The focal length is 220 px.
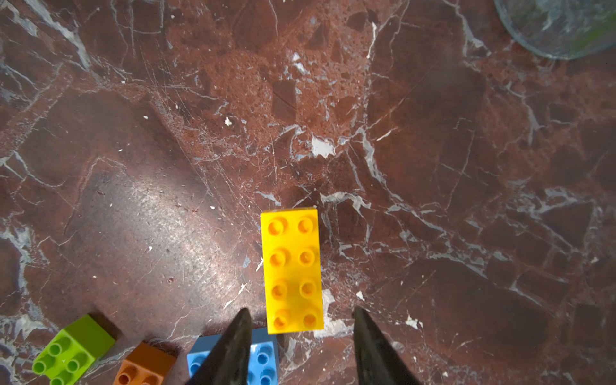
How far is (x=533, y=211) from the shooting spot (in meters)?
0.184

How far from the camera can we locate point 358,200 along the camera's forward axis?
0.588ft

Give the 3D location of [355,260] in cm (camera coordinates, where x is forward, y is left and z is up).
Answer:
(18.0, -4.5, -5.1)

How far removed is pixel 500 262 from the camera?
7.27 inches

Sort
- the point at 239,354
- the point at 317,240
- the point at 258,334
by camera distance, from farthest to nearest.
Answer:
the point at 258,334
the point at 317,240
the point at 239,354

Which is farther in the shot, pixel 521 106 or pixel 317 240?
pixel 521 106

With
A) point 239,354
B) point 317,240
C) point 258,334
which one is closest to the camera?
point 239,354

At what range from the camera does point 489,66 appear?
180 mm

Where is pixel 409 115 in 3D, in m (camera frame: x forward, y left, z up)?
(0.179, -0.089, 0.060)

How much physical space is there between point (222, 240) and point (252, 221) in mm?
28

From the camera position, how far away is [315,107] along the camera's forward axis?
0.578 ft

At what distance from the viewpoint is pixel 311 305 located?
0.398 ft

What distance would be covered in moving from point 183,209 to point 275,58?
0.136 m

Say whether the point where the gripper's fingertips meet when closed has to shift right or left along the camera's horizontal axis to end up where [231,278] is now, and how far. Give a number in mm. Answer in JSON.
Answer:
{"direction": "left", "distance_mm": 58}

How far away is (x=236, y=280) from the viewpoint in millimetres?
178

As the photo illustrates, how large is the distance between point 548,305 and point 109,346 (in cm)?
36.7

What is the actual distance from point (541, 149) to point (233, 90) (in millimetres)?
261

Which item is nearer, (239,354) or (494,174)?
(239,354)

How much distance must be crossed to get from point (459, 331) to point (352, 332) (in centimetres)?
9.3

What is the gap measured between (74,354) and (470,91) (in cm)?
35.9

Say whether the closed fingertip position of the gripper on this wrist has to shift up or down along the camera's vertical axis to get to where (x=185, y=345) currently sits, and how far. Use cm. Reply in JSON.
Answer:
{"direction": "down", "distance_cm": 6.6}

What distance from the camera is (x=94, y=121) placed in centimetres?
17.1

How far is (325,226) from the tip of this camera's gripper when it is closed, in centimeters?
9.0

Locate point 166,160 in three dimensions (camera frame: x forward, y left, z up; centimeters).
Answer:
(17.3, 10.8, 2.5)

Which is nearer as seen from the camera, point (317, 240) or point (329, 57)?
point (317, 240)

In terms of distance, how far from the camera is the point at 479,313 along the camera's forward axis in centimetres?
18.5

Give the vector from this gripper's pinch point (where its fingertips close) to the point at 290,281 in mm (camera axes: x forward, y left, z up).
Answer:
(25, 6, 5)
